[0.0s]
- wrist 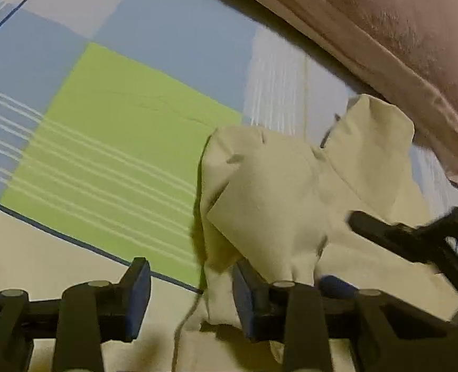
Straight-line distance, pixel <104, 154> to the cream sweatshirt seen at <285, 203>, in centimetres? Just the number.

12.5

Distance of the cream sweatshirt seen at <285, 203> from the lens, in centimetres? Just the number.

25.0

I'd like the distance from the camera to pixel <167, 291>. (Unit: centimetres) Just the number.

23.3

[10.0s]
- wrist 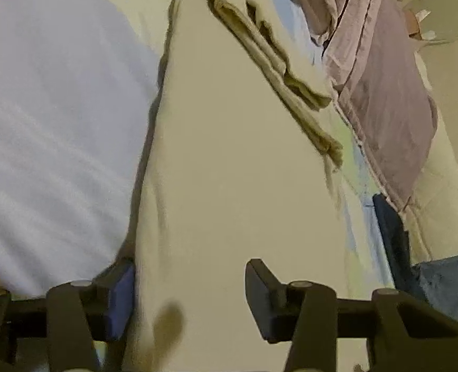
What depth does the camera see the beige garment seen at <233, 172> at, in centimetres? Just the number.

27.4

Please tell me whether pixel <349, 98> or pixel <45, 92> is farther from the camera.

pixel <349, 98>

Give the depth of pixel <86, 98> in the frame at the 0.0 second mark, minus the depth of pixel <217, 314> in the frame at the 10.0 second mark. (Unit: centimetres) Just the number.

7.3

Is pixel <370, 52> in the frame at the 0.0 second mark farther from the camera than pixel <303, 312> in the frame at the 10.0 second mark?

yes

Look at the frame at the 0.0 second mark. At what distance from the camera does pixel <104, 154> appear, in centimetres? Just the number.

25.7

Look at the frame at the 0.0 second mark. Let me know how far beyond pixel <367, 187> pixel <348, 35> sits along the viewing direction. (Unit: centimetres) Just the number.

7.0

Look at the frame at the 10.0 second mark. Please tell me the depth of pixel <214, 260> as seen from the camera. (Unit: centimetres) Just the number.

21.5

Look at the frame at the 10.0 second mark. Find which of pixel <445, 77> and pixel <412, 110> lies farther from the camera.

pixel <445, 77>

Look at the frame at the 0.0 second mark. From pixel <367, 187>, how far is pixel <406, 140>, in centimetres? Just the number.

7.3

